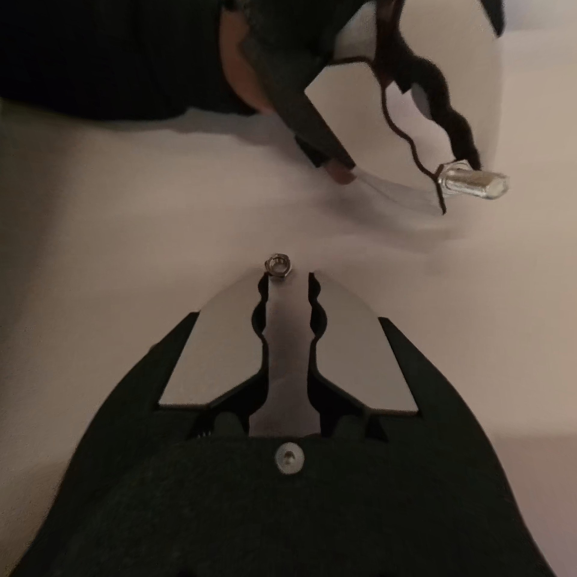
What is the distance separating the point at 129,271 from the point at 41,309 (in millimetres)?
57

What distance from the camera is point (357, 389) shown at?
2.58 inches

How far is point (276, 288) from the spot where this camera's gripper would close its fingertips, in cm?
2.1

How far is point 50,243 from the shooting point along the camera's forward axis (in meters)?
0.168

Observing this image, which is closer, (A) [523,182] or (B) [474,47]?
(B) [474,47]

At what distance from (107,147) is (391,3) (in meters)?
0.209

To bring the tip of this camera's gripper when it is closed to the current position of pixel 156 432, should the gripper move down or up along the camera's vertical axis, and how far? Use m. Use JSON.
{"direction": "down", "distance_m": 0.044}

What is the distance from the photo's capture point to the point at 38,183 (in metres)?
0.182

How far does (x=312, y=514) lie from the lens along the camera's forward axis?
0.041 m

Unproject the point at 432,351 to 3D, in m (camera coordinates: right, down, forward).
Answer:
(0.088, 0.039, 0.148)

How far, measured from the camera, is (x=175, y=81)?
0.579 ft

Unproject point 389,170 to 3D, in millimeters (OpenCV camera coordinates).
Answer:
(49, -57, 117)

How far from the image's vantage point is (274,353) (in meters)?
0.148

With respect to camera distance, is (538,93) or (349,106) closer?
(349,106)

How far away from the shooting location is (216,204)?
178mm

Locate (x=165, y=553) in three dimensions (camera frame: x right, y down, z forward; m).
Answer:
(-0.019, 0.041, 0.038)

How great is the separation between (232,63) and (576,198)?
0.853ft

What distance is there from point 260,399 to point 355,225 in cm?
13.9

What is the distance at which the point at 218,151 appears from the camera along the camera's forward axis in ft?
0.633

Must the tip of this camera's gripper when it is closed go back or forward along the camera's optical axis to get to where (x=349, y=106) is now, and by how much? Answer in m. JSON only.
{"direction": "back", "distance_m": 0.035}

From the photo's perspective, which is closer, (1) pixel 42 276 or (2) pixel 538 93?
(1) pixel 42 276

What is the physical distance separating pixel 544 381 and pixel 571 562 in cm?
8.4

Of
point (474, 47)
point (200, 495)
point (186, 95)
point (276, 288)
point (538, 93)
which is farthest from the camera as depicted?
point (538, 93)

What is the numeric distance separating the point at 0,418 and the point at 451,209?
314 millimetres

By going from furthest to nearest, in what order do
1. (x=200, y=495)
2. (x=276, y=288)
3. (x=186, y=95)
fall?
(x=186, y=95)
(x=276, y=288)
(x=200, y=495)

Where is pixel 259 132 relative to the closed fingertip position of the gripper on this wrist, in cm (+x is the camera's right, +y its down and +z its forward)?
(-2.3, -11.7, 5.5)

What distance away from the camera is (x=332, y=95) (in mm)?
108
